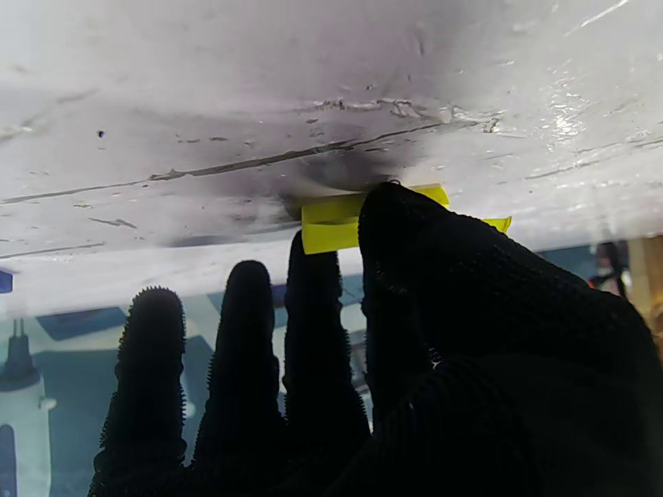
Measured from the camera, the yellow block at (331, 225) is 9.5cm away.
Between the surface at (320, 186) and the surface at (314, 301), the one that lies farther from the camera is the surface at (314, 301).
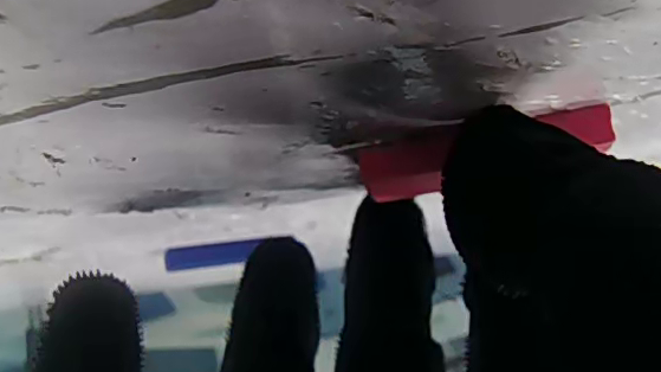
Measured from the camera, the pink-red domino at (406, 167) is 10.4cm away.
Between the surface at (206, 192) and the surface at (26, 83), the one that lies farther from the camera is the surface at (206, 192).
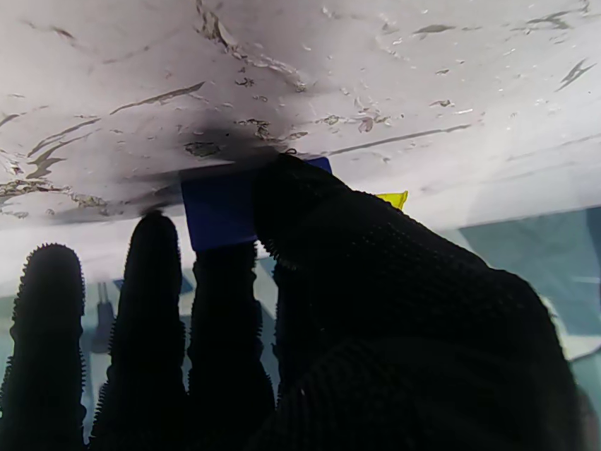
Measured from the camera, the blue domino at (217, 206) is 9.4cm away.
Between the surface at (69, 311) and the surface at (486, 35), the one that lies farther from the camera is the surface at (69, 311).
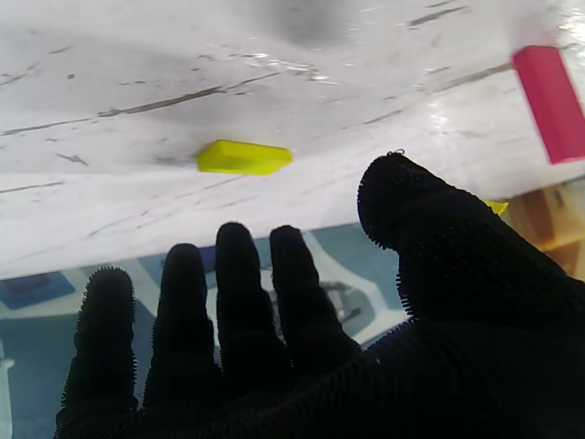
Measured from the camera, the yellow domino at (244, 157) is 14.5cm away.
Between the surface at (108, 43) and the surface at (187, 321), the one that lies farther from the camera is the surface at (187, 321).
